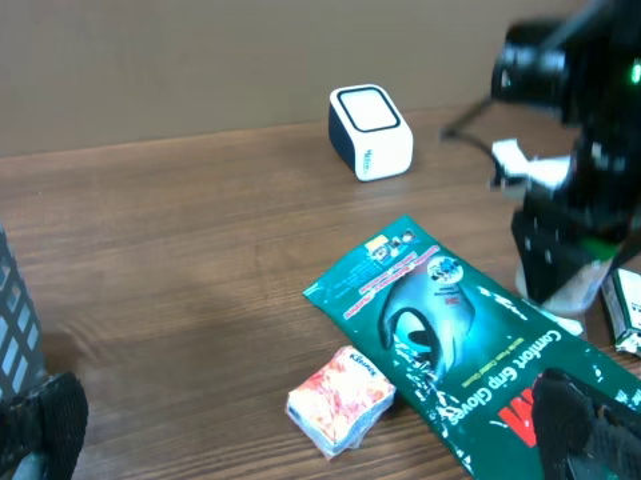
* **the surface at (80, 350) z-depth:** 0.381 m
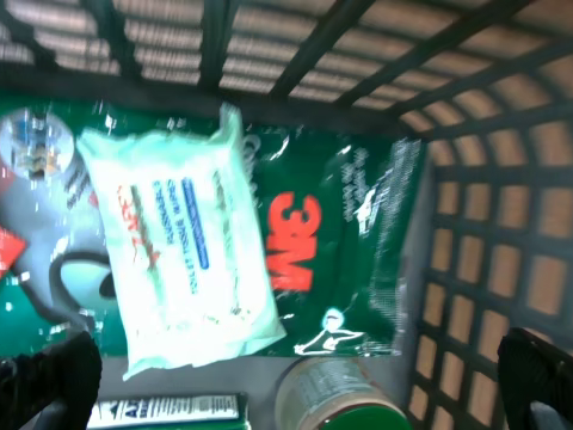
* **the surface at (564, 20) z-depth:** 0.109 m
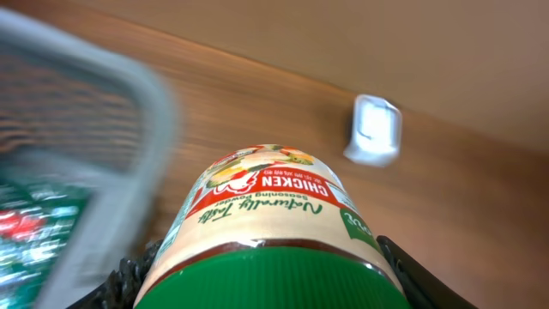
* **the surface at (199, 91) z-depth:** 0.592 m
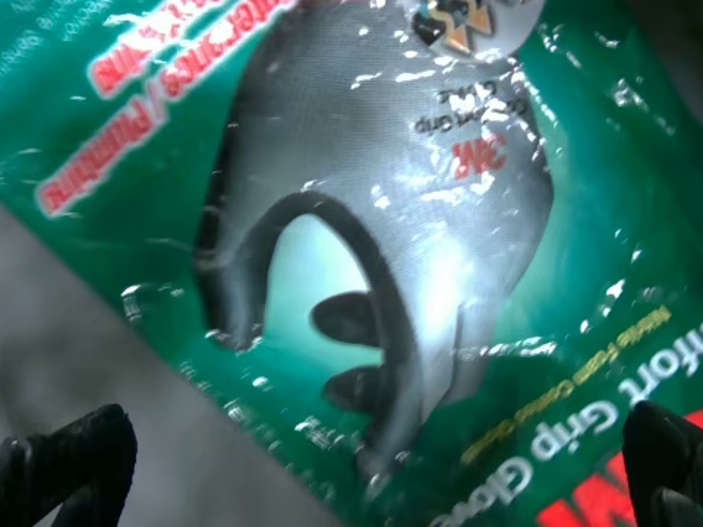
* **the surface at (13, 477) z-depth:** 0.070 m
